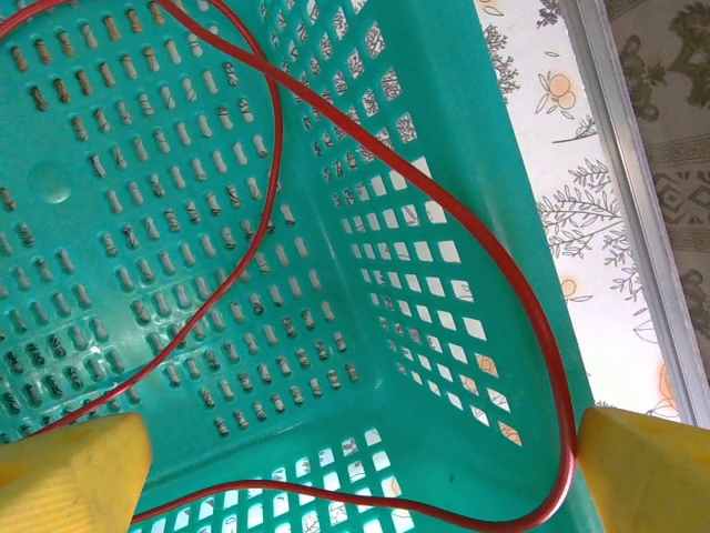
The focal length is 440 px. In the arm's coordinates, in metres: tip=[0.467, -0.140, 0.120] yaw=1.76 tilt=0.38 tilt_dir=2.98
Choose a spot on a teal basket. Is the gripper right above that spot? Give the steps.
Teal basket: pixel (368, 361)
Going straight down, the gripper lands at: (330, 328)
Error right in the picture ≈ 0.017 m
Error up in the picture ≈ -0.016 m
Picture right, in the arm's axes = (cos(yaw), sin(yaw)) = (cos(1.76), sin(1.76)) = (-0.188, 0.982)
Picture up, in the arm's axes = (-sin(yaw), cos(yaw)) = (-0.982, -0.188)
Move = error right × picture right + error up × picture up = 0.017 × (-0.188, 0.982) + (-0.016) × (-0.982, -0.188) = (0.013, 0.020) m
Target = tip + move = (0.467, -0.140) + (0.013, 0.020) = (0.480, -0.120) m
Length of the move = √(0.013² + 0.020²) = 0.024 m
Lined up (within 0.02 m)? 0.024 ≥ 0.02, so no
